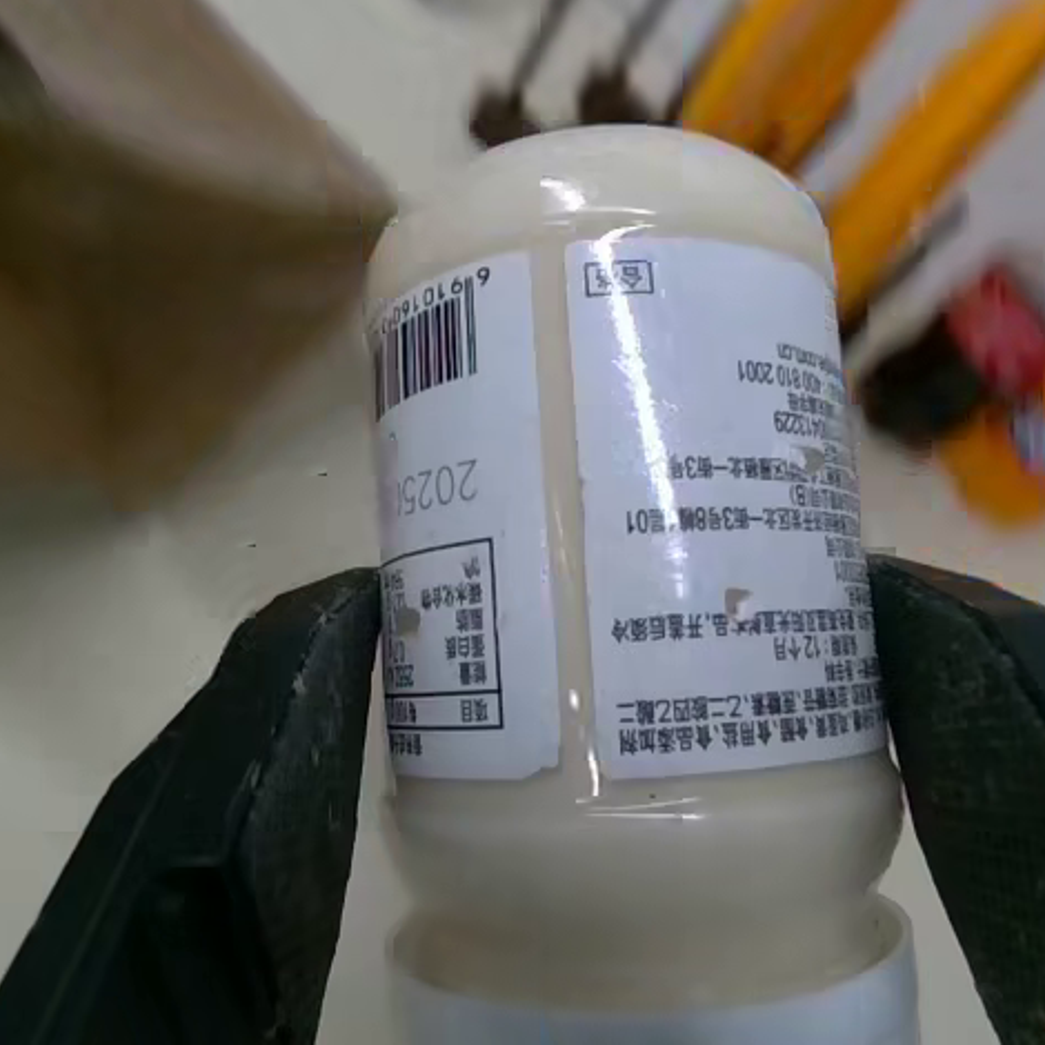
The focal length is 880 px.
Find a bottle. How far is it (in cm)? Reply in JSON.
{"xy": [645, 810], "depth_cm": 7.5}
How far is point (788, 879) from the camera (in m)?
0.07
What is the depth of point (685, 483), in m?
0.08
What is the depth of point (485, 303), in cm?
9.0
